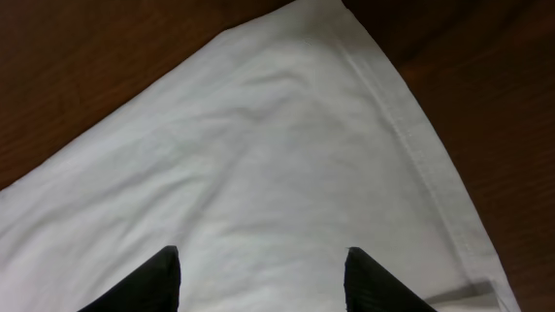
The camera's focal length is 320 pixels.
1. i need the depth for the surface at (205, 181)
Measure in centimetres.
I'd estimate 23.4 cm.
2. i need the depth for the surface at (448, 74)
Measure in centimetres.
I'd estimate 18.9 cm.
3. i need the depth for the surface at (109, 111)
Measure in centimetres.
I'd estimate 24.3 cm.
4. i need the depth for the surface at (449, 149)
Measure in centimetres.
I'd estimate 19.6 cm.
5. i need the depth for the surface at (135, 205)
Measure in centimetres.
I'd estimate 25.1 cm.
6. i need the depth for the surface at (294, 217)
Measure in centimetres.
I'd estimate 22.4 cm.
